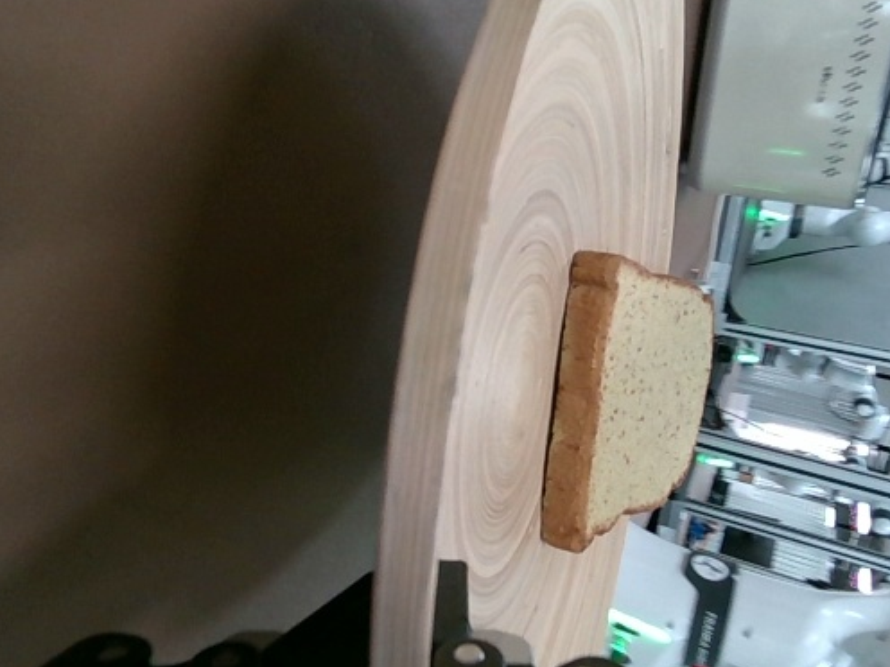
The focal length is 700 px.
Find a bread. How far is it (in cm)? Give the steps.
Location: (634, 395)
Edge pixels: (612, 527), (647, 269)
Apparent size = sqrt((647 - 612)^2 + (527 - 269)^2) = 260 px
Actual size: about 9.7 cm
Distance from the camera = focal length * actual size / apparent size = 700 * 9.7 / 260 = 26.1 cm
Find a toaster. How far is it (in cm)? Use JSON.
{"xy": [804, 63], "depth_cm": 62.7}
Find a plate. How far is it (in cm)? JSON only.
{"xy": [535, 260], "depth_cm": 21.0}
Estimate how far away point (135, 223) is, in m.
0.143
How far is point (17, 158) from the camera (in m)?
0.120
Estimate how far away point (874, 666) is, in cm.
68.3
